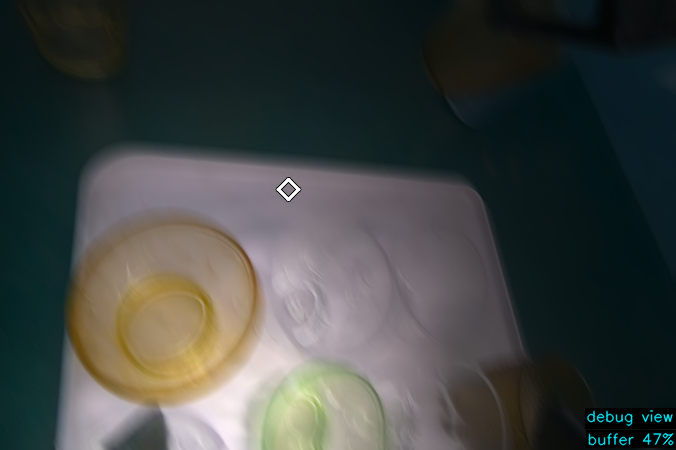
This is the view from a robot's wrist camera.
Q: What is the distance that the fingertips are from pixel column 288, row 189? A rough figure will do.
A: 24 cm
